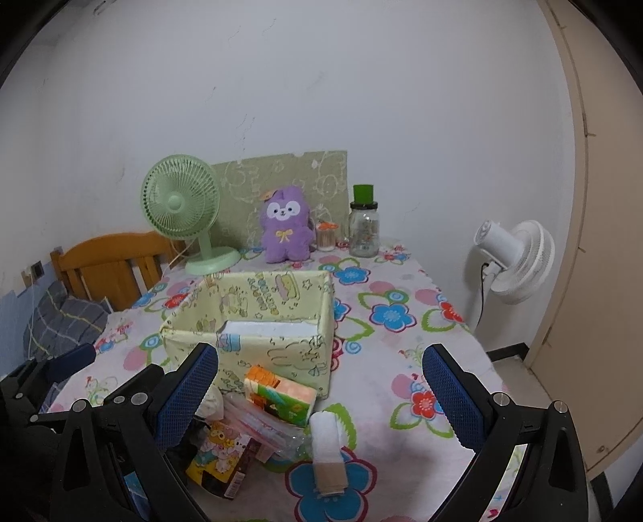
The distance from the camera to the white roll at 327,438 is twenty-one centimetres.
The floral counter at 402,382 has a depth from the camera of twenty-nine centimetres.
The estimated depth of pixel 459,168 from the camera is sixty-eight centimetres.
